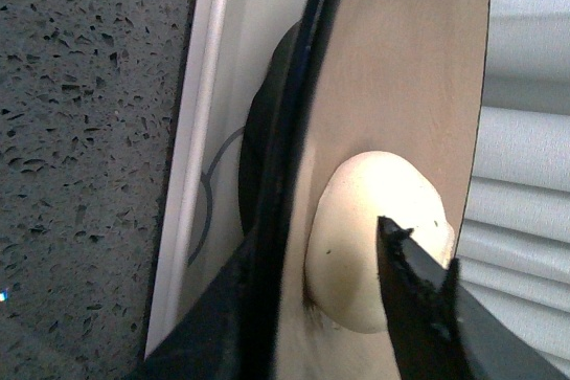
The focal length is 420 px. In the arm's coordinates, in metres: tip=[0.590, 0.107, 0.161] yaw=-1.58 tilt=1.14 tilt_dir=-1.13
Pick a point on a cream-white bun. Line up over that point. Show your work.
Cream-white bun: pixel (362, 237)
Spot straight below the gripper: (199, 207)
Offset right in the image ≈ 0.027 m
Offset up in the image ≈ -0.011 m
Image right, in the arm's axes = (cos(yaw), sin(yaw)) = (cos(-1.58), sin(-1.58)) = (-0.009, -1.000)
Image up, in the arm's axes = (-sin(yaw), cos(yaw)) = (1.000, -0.009)
Move = offset right × image right + offset up × image up = 0.027 × (-0.009, -1.000) + (-0.011) × (1.000, -0.009) = (-0.011, -0.027) m
Goal = tip + move = (0.590, 0.107) + (-0.011, -0.027) = (0.579, 0.080) m
Length of the move = √((-0.011)² + (-0.027)²) = 0.029 m
Lined up before moving (within 0.02 m)? 0.029 ≥ 0.02, so no
